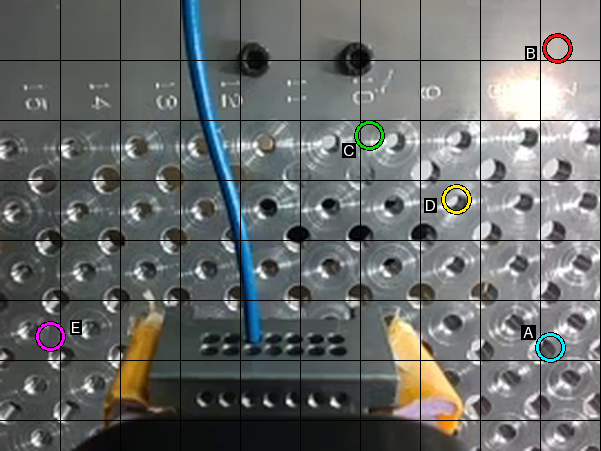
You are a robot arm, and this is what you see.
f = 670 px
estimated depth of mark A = 22.9 centimeters
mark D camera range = 21.9 centimeters
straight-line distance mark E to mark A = 16.7 centimeters
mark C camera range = 21.0 centimeters
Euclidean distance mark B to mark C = 6.0 centimeters
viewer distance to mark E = 22.0 centimeters
